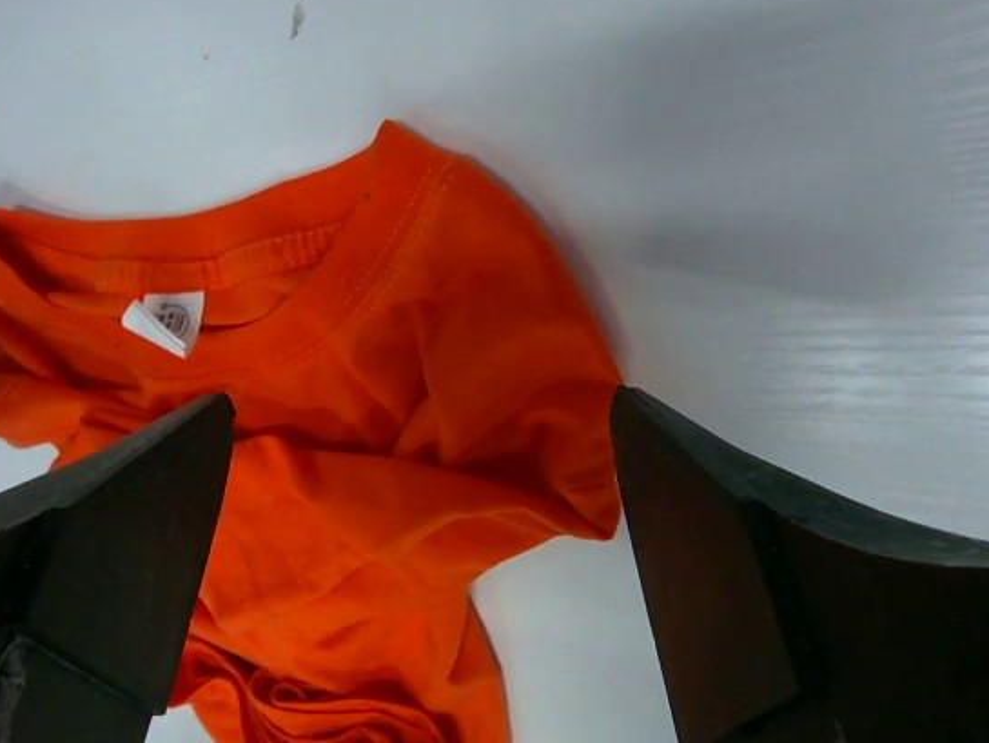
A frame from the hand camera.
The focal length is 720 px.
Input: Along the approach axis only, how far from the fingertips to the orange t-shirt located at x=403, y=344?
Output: ~4.4 centimeters
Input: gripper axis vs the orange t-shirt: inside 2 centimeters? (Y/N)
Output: N
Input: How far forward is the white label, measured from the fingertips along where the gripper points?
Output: ~7.3 centimeters
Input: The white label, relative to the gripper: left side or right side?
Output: Left
